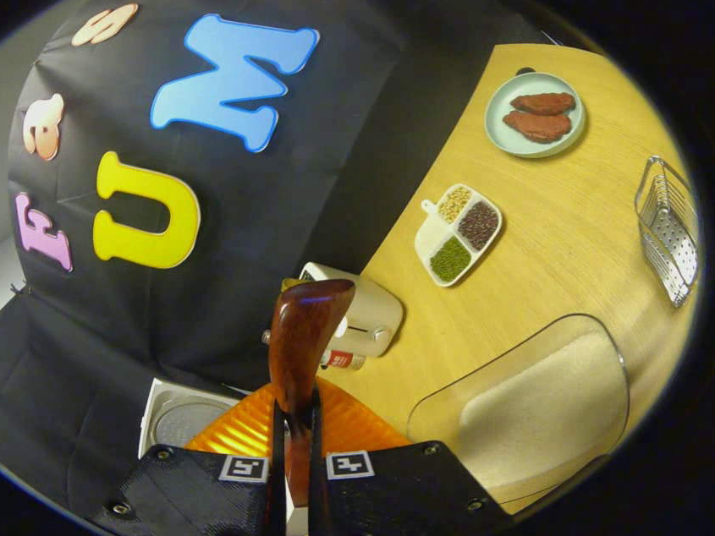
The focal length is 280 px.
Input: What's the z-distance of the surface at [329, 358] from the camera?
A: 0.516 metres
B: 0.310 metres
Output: A: 0.516 metres
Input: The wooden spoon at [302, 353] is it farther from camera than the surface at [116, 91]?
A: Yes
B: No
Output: B: No
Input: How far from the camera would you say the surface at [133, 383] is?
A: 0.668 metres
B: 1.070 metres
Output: A: 0.668 metres
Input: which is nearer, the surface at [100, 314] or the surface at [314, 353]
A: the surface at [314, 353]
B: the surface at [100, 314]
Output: A: the surface at [314, 353]
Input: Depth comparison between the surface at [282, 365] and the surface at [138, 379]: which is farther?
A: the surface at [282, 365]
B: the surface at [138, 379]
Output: B: the surface at [138, 379]
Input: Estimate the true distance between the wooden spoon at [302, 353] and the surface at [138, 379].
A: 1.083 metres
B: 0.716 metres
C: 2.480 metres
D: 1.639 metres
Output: A: 1.083 metres
